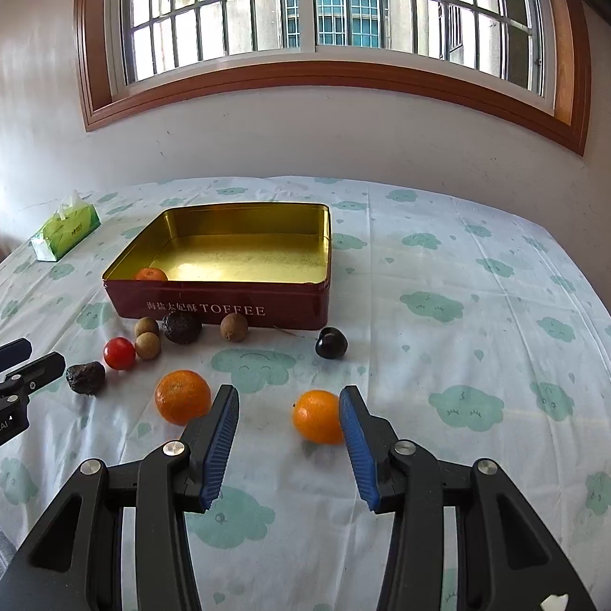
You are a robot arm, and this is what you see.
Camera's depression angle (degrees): 42
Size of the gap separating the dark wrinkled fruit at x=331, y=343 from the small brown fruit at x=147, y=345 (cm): 13.8
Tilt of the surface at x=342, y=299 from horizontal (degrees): 0
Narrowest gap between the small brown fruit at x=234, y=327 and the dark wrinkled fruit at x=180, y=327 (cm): 2.1
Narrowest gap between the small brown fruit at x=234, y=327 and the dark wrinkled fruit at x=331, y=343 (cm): 6.1
